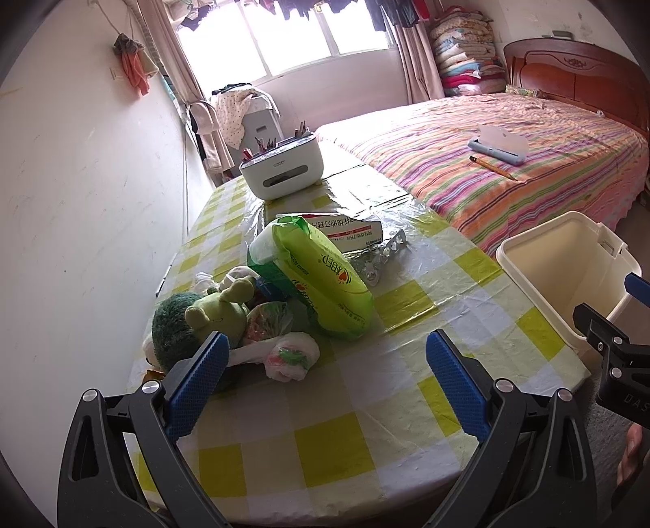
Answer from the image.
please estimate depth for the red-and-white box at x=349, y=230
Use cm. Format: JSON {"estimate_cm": 29.7}
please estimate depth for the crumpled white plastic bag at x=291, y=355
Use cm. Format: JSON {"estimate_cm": 18.9}
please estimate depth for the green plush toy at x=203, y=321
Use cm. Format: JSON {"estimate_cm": 19.6}
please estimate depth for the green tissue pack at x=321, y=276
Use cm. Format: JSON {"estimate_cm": 21.3}
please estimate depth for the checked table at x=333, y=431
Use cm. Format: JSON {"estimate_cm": 17.5}
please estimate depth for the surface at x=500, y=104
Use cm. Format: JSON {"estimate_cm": 97.8}
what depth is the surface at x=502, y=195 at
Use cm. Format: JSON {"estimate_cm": 34.4}
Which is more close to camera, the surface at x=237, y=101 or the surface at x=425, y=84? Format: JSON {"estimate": "surface at x=237, y=101"}
